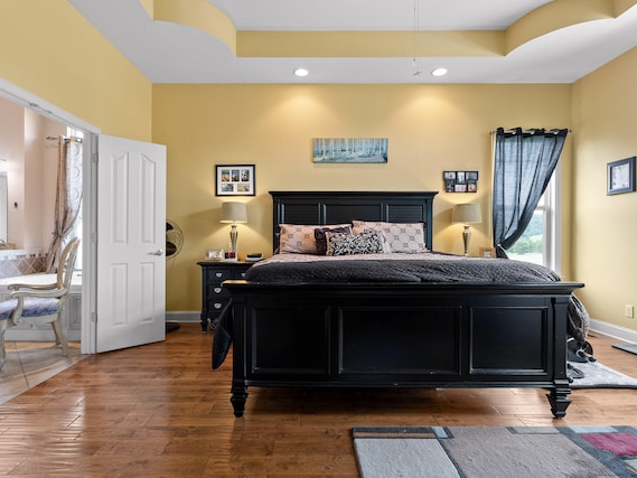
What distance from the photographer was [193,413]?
2267mm

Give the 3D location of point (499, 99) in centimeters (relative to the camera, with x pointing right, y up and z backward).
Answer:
(229, 177, -476)

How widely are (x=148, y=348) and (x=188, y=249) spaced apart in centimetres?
143

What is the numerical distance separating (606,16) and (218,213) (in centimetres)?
441

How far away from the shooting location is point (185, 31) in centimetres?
347

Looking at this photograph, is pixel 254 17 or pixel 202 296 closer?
pixel 254 17

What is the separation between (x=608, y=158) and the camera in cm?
425

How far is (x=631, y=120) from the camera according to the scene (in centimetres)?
394

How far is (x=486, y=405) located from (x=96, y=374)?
2.89 meters

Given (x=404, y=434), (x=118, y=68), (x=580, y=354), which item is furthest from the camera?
(x=118, y=68)

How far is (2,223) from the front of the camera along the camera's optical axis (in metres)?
4.57

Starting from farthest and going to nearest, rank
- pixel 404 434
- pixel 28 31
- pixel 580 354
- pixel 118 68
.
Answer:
1. pixel 118 68
2. pixel 580 354
3. pixel 28 31
4. pixel 404 434

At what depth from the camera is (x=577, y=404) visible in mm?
2445

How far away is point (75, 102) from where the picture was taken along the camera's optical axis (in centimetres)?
316

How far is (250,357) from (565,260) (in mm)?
4409

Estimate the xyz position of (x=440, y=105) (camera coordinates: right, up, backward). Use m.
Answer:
(1.54, 1.69, -4.74)

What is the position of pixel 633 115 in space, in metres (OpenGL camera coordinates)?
(3.24, 1.27, -3.92)

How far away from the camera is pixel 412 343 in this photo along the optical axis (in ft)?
7.30

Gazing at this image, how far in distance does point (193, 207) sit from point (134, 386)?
8.28 feet

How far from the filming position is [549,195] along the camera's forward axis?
16.0 ft

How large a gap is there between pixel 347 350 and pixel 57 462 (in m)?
1.57

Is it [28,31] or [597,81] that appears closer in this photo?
[28,31]

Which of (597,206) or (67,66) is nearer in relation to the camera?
(67,66)
